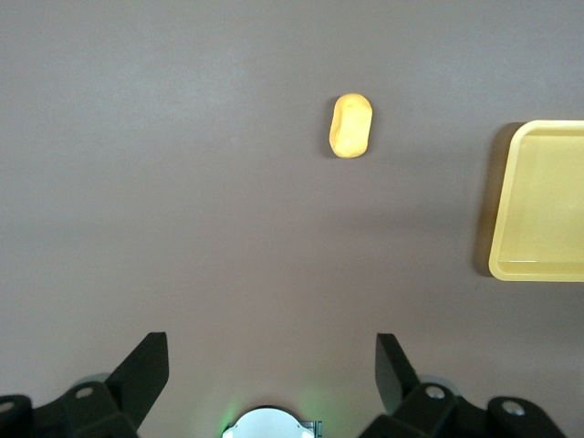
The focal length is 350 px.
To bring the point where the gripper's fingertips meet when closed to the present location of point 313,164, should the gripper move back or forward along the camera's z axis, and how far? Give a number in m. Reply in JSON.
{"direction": "forward", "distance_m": 0.389}

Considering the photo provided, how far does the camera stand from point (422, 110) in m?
0.53

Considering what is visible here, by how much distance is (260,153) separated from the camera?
0.55 meters

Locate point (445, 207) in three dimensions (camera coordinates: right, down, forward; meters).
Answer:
(0.243, -0.025, 0.567)

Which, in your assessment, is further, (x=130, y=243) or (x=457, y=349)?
(x=457, y=349)

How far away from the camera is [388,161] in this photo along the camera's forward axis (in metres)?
0.55

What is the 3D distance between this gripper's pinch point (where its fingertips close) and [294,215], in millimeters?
419

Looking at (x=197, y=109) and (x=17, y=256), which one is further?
(x=17, y=256)

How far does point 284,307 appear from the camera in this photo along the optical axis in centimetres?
62.3

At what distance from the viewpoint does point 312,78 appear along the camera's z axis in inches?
20.39

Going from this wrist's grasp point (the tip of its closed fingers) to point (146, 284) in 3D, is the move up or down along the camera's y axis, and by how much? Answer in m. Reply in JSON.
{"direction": "down", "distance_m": 0.045}

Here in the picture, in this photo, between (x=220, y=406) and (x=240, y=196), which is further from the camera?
(x=220, y=406)

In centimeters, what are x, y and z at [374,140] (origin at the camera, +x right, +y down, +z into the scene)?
(12.2, -12.6, 54.2)

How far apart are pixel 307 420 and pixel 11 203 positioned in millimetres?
658

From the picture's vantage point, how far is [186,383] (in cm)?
67.3

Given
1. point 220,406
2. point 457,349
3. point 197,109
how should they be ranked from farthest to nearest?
point 220,406
point 457,349
point 197,109

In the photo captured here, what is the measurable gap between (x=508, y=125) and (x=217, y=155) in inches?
17.55

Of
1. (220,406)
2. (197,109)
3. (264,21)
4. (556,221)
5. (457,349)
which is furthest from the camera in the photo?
(220,406)

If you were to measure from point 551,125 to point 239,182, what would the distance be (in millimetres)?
471

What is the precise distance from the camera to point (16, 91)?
0.53 m

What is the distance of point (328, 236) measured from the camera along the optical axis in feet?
1.92

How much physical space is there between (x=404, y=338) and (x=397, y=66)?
0.46 m

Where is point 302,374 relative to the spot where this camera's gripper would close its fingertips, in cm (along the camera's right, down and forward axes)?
(2.5, 22.2, 49.7)

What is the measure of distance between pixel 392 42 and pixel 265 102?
20.2 cm

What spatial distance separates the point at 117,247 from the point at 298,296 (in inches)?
12.64

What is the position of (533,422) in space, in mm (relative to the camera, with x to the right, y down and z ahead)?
(62, 52, 91)

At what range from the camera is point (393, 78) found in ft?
1.69
